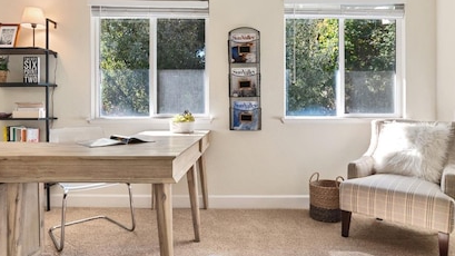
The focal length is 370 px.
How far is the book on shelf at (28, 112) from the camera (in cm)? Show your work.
Edge pixels: (12, 112), (45, 112)
Physical size ≈ 30.3 cm
Size in pixels = 45 - 12 = 33 px
Depth = focal length · physical size / size in pixels = 370 · 30.3 / 33 = 339.7 cm
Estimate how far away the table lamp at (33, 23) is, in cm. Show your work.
Edge pixels: (36, 6), (32, 46)
Physical size ≈ 36.5 cm
Size in pixels = √((36 - 32)² + (46 - 6)²) = 40 px
Depth = focal length · physical size / size in pixels = 370 · 36.5 / 40 = 337.6 cm
